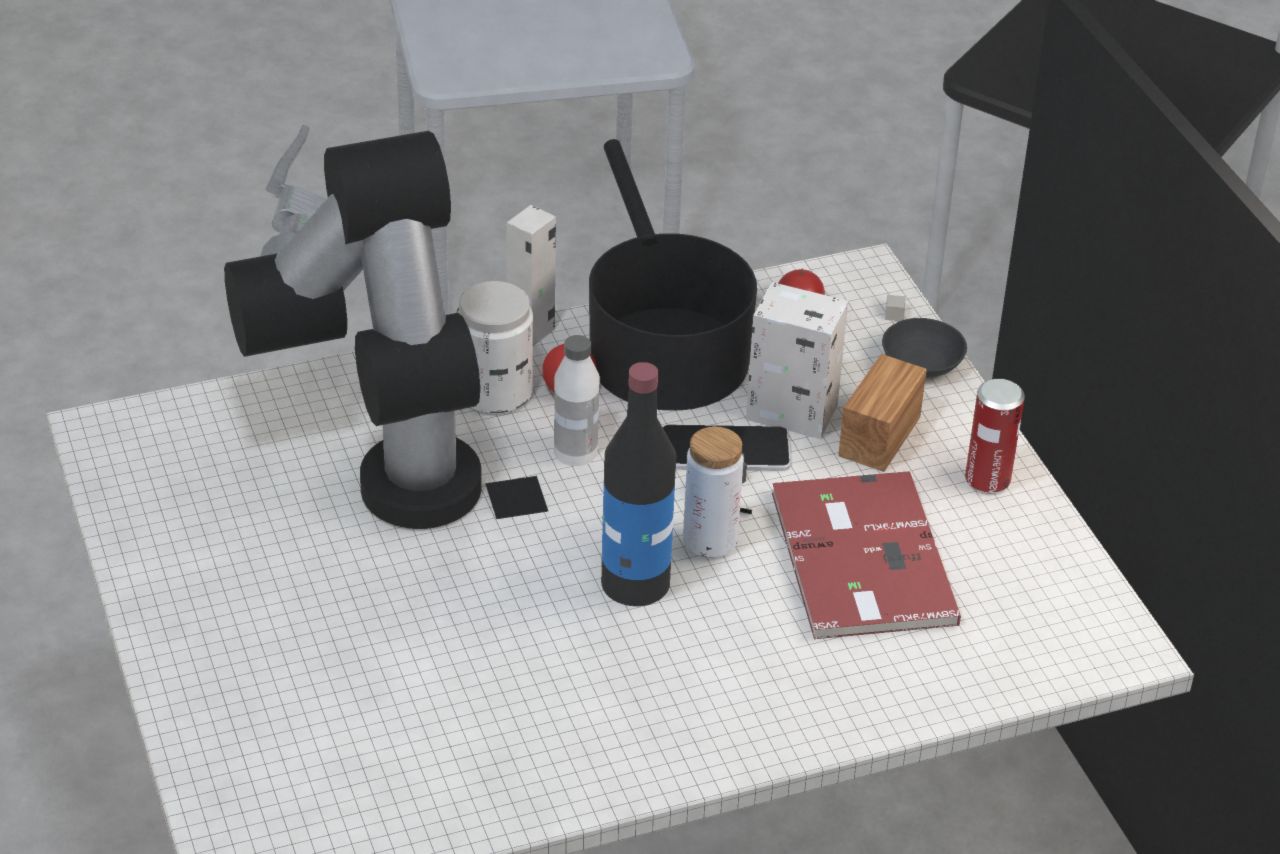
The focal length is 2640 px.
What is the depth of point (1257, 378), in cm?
295.1
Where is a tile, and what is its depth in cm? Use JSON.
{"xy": [516, 497], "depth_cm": 300.2}
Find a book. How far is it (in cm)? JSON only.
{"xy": [864, 555], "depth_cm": 292.6}
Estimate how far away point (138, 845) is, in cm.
347.2
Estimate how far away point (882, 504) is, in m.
2.990
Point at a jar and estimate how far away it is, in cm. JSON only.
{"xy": [500, 343], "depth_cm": 303.8}
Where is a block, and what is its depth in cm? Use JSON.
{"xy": [895, 308], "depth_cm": 325.6}
